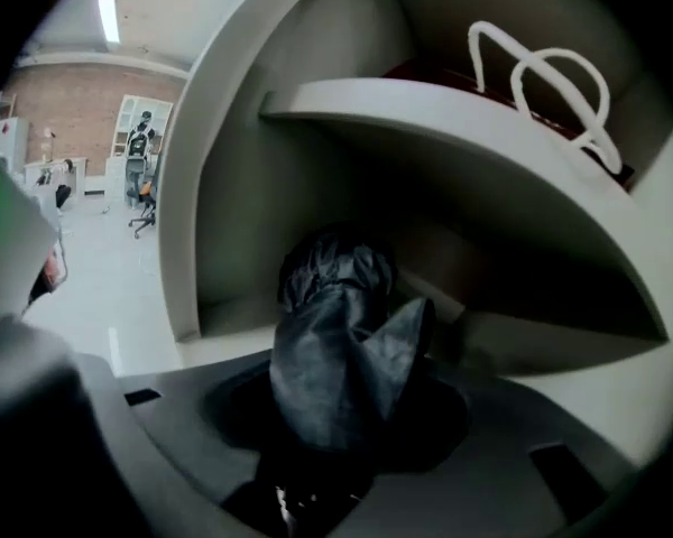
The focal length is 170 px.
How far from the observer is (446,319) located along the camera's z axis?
344 millimetres

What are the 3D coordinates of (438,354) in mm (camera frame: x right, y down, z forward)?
(174, 149, 250)

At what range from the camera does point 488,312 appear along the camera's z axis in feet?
0.785

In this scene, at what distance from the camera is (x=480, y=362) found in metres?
0.181

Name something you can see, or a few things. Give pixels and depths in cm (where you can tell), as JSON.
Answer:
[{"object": "shelf", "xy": [458, 123], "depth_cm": 4.4}, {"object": "black folded umbrella", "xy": [339, 341]}]

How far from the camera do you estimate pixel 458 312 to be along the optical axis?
334mm

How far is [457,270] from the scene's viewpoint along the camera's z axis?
32.9cm

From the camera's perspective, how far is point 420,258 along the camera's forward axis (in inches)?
14.32

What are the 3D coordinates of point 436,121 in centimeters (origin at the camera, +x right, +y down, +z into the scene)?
(4.0, -5.8, 4.8)

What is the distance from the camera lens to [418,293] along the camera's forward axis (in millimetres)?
371

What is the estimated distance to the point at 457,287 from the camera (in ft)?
1.091
